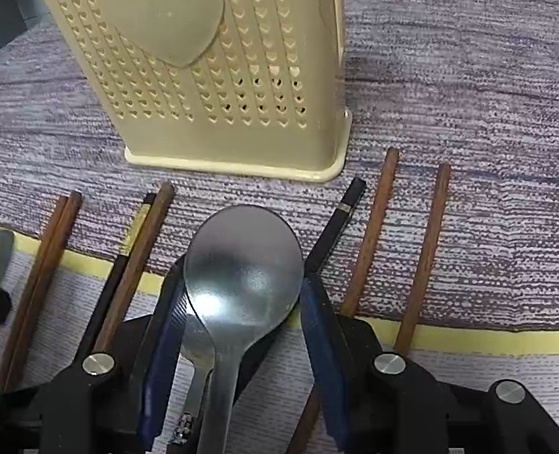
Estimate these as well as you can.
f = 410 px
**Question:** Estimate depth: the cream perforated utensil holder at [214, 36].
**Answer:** Approximately 6 in

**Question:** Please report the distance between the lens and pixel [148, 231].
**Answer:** Approximately 8 in

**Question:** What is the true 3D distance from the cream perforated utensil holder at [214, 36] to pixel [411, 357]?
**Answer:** Approximately 6 in

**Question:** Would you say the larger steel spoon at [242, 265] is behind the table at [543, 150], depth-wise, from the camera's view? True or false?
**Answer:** False

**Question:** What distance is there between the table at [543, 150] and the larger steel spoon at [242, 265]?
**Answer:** Approximately 7 in

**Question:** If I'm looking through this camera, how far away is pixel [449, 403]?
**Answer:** Approximately 3 in

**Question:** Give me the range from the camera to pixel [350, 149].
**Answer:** Approximately 9 in

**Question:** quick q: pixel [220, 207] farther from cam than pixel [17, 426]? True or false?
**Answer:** True

